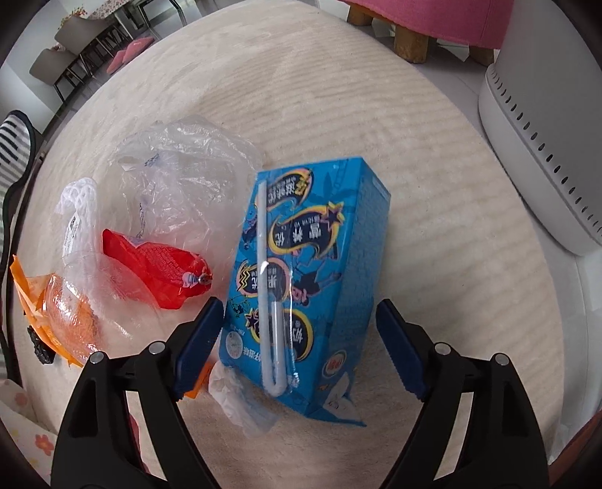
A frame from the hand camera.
Input: Which is farther from the spot the photo was taken from, the red wrapper or the blue drink carton?
Output: red wrapper
Input: Ignore everything else; how wide is the blue drink carton (inches)?
Output: 3.2
